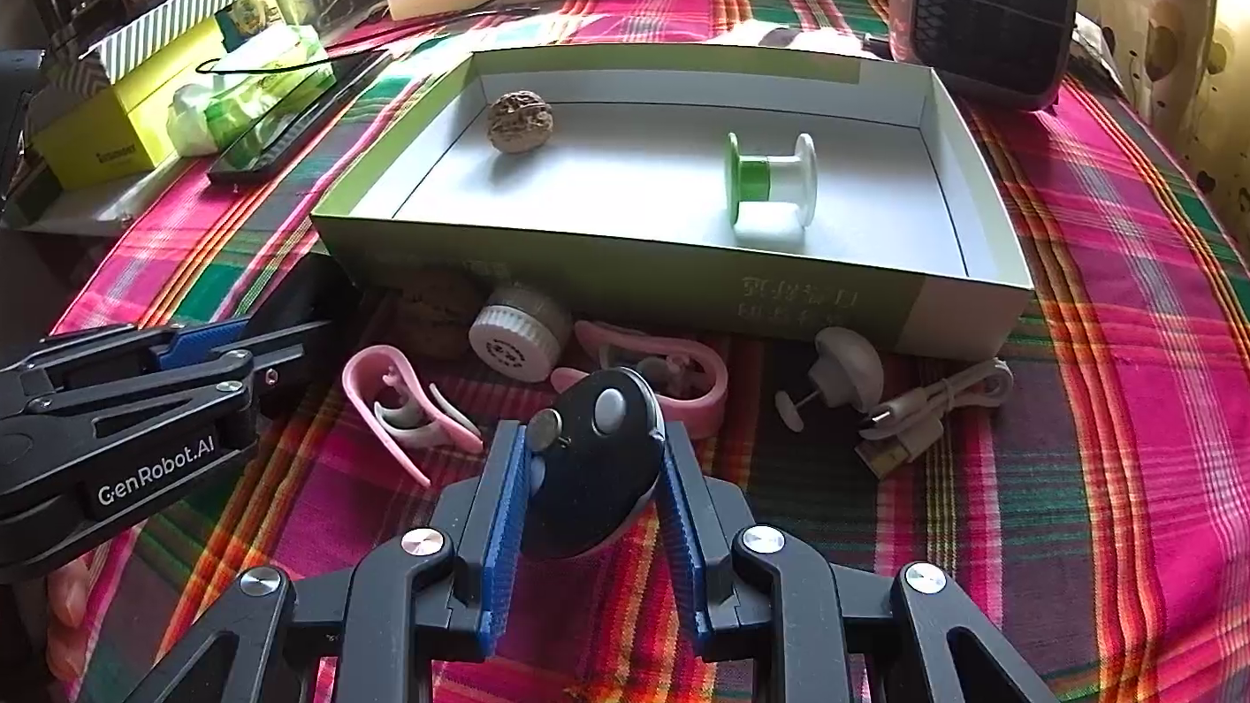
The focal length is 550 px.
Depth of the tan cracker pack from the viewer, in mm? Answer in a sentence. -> I can't find the tan cracker pack in this picture.
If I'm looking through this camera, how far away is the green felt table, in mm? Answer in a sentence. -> This image doesn't seem to have a green felt table in it.
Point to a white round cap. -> (513, 334)
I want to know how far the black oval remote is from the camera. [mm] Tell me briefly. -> Close to 107 millimeters.
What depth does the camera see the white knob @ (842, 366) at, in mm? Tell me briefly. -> Somewhere near 128 millimeters.
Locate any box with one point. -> (675, 273)
